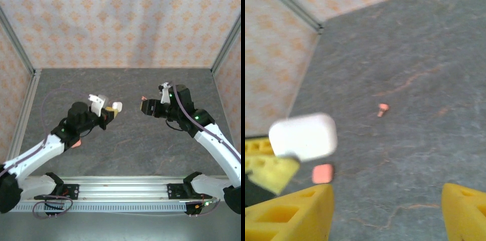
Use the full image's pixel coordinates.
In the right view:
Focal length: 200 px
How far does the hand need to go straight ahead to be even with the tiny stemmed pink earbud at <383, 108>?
Approximately 0.340 m.

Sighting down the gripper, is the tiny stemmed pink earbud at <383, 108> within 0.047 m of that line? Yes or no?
No.

